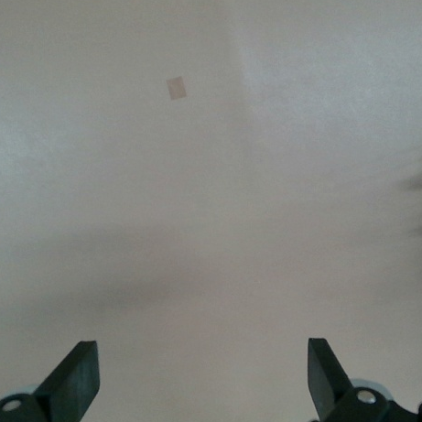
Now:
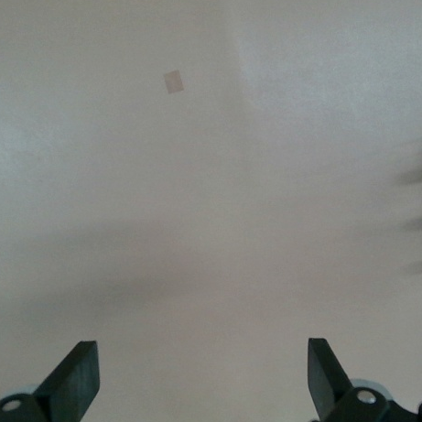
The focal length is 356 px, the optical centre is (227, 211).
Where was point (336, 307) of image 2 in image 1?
[338, 314]
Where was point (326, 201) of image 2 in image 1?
[328, 208]
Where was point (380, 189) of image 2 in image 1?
[382, 196]
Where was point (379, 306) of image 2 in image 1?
[381, 313]
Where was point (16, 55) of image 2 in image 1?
[20, 61]
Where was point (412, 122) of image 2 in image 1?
[414, 129]
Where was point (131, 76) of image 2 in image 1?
[134, 82]
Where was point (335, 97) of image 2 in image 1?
[338, 104]
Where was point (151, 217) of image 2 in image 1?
[153, 223]
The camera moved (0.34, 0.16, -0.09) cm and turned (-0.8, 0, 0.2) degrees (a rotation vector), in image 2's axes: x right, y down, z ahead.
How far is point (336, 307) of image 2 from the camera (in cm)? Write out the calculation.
Same point in image 1: (338, 314)
Lens distortion: small
Corrected for the turn = (338, 314) rotated by (0.8, 0, -0.2) degrees = (338, 308)
Disparity in x = 338 - 336 = 2 px, too small to triangulate
Depth: about 59.1 cm
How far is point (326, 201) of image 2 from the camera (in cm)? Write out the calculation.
Same point in image 1: (328, 208)
Lens distortion: small
Corrected for the turn = (328, 208) rotated by (0.8, 0, -0.2) degrees = (328, 203)
Disparity in x = 328 - 326 = 2 px, too small to triangulate
Depth: about 56.0 cm
